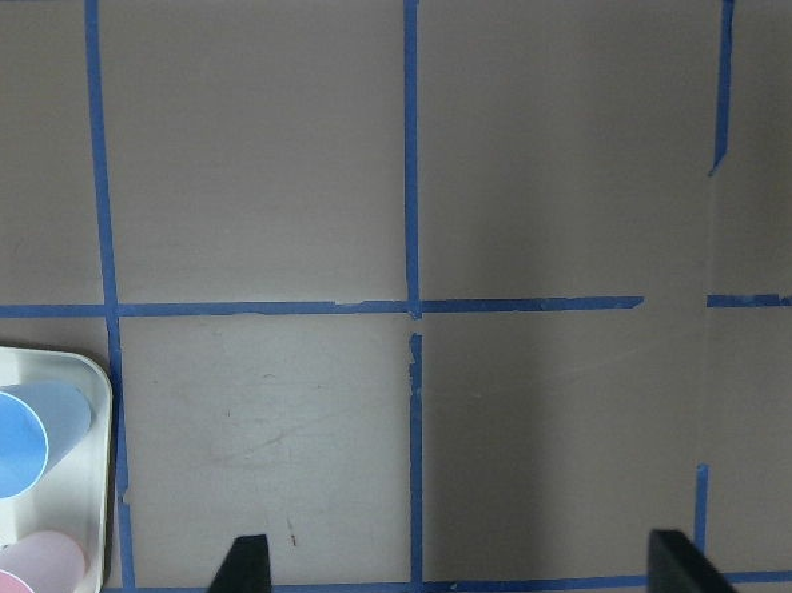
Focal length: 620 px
gripper pushed 520 millimetres where it points... still short of the cup at pixel (22,444)? Write 1 for yes and 0 for no. 0
To get my fingers lined up with the cup at pixel (22,444), which way and how far do I move sideways? Left: 310 millimetres
